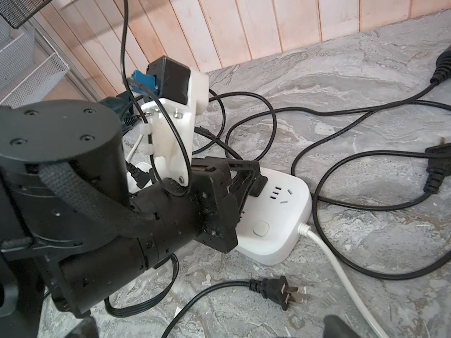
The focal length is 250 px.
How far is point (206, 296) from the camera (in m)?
0.286
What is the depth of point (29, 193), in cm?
11.4
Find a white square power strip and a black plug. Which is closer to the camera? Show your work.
White square power strip: pixel (274, 212), depth ≈ 26.9 cm
Black plug: pixel (274, 290), depth ≈ 23.3 cm
Depths: 23.3 < 26.9
Closer: black plug
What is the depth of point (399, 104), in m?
0.305
